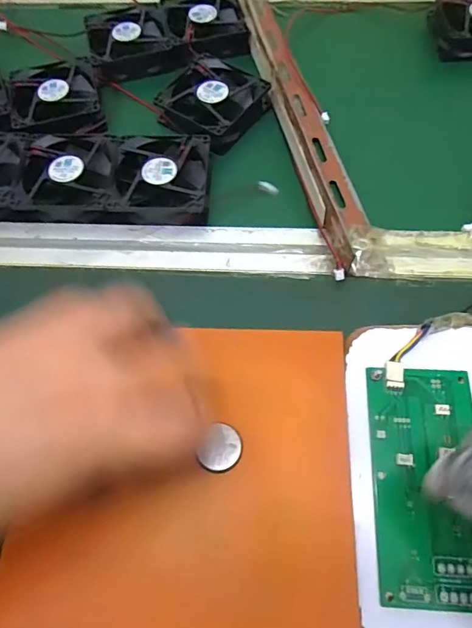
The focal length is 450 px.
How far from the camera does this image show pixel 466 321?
31.1 centimetres

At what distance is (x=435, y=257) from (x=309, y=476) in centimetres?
19.9

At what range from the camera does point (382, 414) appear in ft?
0.943

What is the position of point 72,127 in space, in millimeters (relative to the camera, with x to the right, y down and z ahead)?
(-157, -178, 433)

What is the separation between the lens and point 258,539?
26.4cm

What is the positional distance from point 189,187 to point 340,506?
259 mm

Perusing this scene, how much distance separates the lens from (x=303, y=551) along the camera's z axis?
0.259 m

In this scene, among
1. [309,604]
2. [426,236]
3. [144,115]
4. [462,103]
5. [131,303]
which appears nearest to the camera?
[131,303]

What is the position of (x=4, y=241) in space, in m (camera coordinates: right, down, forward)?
(-0.193, -0.061, 0.378)

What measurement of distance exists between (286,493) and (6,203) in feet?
1.024

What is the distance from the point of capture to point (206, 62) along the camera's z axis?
43.2cm

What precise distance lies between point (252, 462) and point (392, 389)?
101 mm

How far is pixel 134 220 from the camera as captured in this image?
0.370 metres

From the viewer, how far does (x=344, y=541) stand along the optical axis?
257mm

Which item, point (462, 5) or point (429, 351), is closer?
point (429, 351)

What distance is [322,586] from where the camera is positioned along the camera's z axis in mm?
251

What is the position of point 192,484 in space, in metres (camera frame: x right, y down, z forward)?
(-0.026, 0.101, 0.268)

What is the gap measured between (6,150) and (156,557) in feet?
1.167

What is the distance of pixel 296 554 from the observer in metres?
0.259

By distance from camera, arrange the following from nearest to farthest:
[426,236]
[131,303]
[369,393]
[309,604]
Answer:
1. [131,303]
2. [309,604]
3. [369,393]
4. [426,236]

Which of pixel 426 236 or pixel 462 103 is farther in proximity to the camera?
pixel 462 103

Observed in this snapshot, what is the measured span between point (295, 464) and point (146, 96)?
1.224ft
